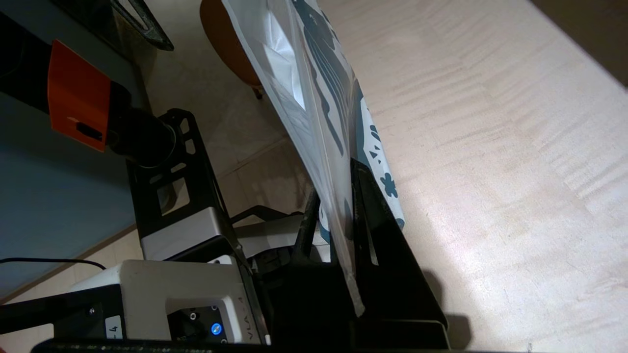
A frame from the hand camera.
Tell me the depth offset from point (235, 154) to point (149, 91). -> 295mm
Tell me the depth offset from point (566, 137) to point (174, 279). -> 91mm
Tell me the depth offset from point (414, 239) to point (263, 118). -> 1040mm
Estimate the true distance between point (235, 154) and point (263, 118). -> 183mm
From this vantage point, how far off is point (16, 233)? -> 981mm
Distance from point (149, 91) to point (566, 137)? -> 1735mm
